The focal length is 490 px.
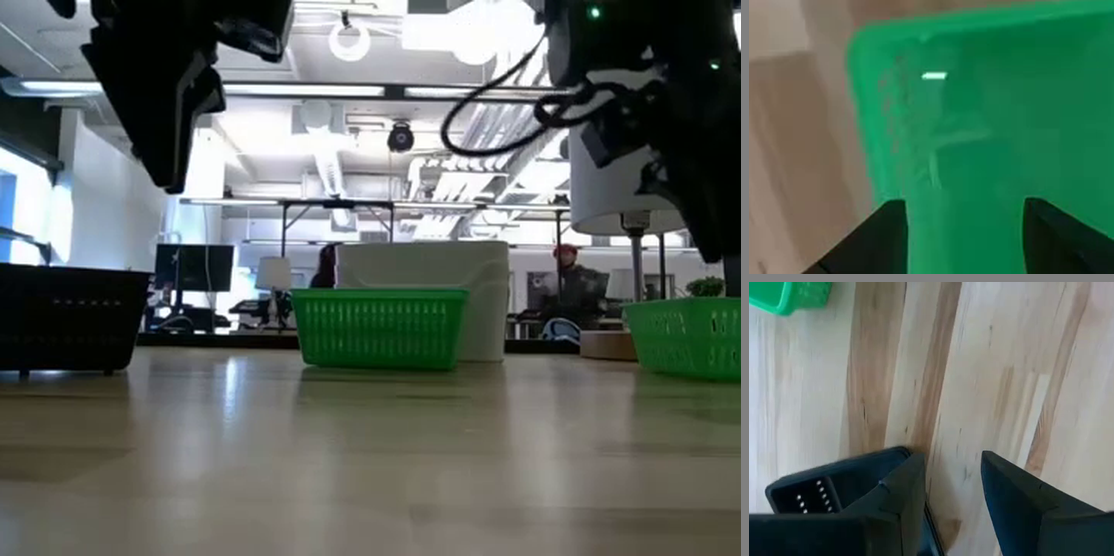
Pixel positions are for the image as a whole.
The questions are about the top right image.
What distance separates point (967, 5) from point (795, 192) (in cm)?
10.7

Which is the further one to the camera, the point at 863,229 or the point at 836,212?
the point at 836,212

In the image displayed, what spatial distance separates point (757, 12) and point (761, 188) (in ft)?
0.25

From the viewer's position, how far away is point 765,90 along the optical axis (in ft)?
0.63

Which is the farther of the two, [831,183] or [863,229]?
[831,183]

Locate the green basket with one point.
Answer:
(1081, 165)

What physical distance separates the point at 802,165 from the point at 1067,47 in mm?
116

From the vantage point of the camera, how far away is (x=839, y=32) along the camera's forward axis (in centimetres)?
18.2

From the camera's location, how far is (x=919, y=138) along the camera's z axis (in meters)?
0.20

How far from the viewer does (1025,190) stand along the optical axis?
0.689 feet

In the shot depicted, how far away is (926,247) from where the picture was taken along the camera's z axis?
22.1 centimetres

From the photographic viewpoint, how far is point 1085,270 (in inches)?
2.93

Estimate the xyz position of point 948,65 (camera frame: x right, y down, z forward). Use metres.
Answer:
(0.006, -0.027, 0.187)

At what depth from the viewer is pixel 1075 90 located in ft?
0.63

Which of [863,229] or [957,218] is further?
[957,218]

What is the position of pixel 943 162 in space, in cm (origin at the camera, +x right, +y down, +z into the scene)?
(0.5, 1.1, 20.4)

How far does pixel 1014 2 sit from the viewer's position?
17.9 cm
